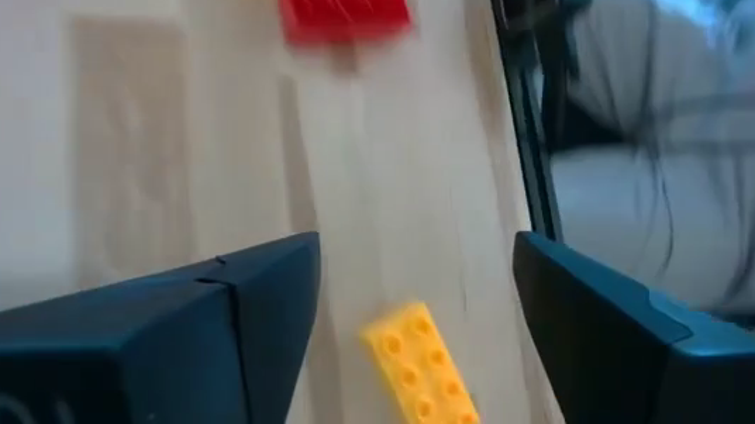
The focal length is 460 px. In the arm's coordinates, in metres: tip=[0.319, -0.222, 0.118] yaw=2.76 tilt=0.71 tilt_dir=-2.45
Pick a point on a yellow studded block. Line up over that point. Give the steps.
Yellow studded block: at (403, 338)
Spot straight below the gripper: (303, 275)
Gap right in the image ≈ 0.042 m
Gap up in the image ≈ -0.029 m
Image right, in the arm's axes = (cos(yaw), sin(yaw)) = (cos(2.76), sin(2.76)) = (-0.928, 0.372)
Image up, in the arm's axes = (-sin(yaw), cos(yaw)) = (-0.372, -0.928)
Move = gap right × image right + gap up × image up = 0.042 × (-0.928, 0.372) + (-0.029) × (-0.372, -0.928) = (-0.028, 0.043) m
New position = tip + move = (0.319, -0.222) + (-0.028, 0.043) = (0.291, -0.179) m
Length of the move = √((-0.028)² + 0.043²) = 0.051 m
Lined up to begin with (within 0.02 m)? 0.051 ≥ 0.02, so no
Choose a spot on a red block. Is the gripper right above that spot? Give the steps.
Red block: at (340, 7)
Spot straight below the gripper: (303, 275)
Gap right in the image ≈ 0.006 m
Gap up in the image ≈ 0.130 m
Image right, in the arm's axes = (cos(yaw), sin(yaw)) = (cos(2.76), sin(2.76)) = (-0.928, 0.372)
Image up, in the arm's axes = (-sin(yaw), cos(yaw)) = (-0.372, -0.928)
Move = gap right × image right + gap up × image up = 0.006 × (-0.928, 0.372) + 0.130 × (-0.372, -0.928) = (-0.054, -0.118) m
New position = tip + move = (0.319, -0.222) + (-0.054, -0.118) = (0.265, -0.340) m
Length of the move = √((-0.054)² + (-0.118)²) = 0.130 m
Lined up (within 0.02 m)? 0.130 ≥ 0.02, so no
